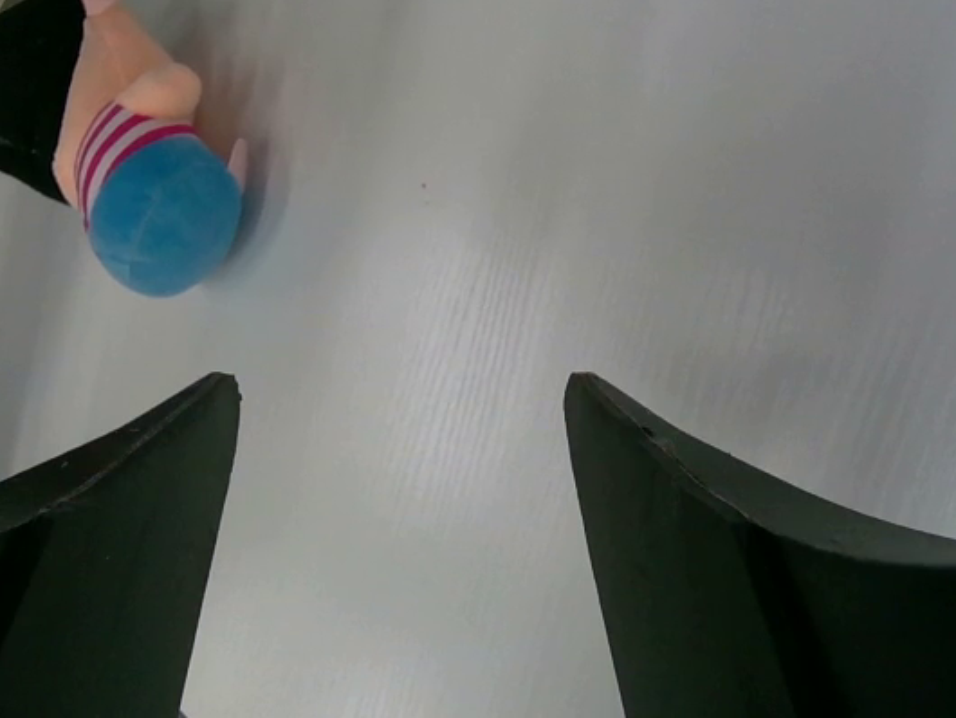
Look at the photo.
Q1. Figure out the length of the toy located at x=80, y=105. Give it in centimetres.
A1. 16.0 cm

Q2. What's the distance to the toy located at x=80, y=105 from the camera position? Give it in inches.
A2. 13.1 in

